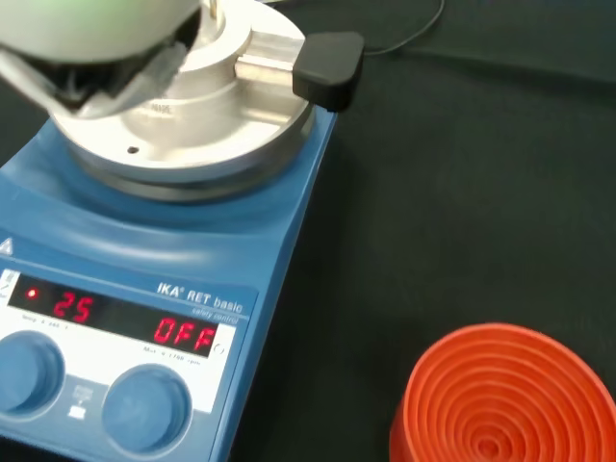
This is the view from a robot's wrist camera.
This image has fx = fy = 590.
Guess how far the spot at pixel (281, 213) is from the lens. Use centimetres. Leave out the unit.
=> 30.3
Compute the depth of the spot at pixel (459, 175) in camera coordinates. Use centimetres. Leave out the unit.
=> 39.7
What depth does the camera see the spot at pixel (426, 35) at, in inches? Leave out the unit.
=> 19.2
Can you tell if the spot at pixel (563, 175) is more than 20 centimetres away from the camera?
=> Yes
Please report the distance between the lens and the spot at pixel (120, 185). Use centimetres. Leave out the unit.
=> 30.0
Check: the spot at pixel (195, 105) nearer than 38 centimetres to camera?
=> Yes
